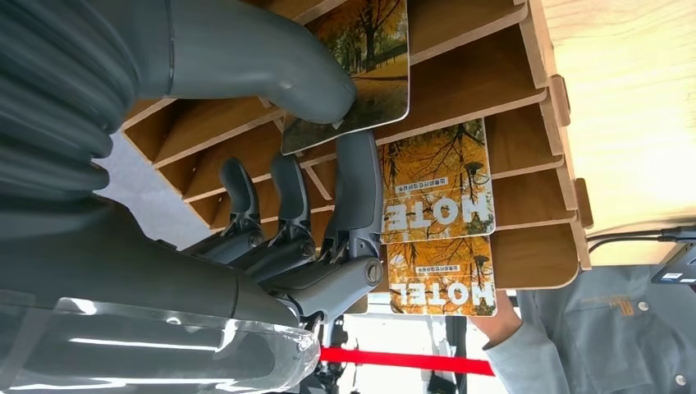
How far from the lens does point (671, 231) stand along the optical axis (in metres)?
0.401

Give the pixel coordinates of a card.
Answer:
(364, 49)
